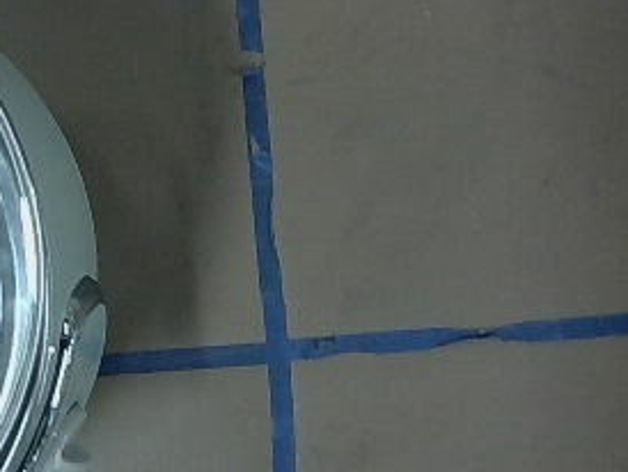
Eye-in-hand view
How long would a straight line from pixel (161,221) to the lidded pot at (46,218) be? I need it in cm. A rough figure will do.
~13 cm.
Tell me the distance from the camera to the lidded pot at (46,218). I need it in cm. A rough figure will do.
~34 cm.
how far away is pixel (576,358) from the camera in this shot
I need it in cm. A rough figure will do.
~49 cm.
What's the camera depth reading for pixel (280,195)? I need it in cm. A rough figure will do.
~47 cm.
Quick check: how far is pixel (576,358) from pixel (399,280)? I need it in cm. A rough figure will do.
~8 cm.
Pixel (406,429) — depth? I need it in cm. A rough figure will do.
~49 cm.
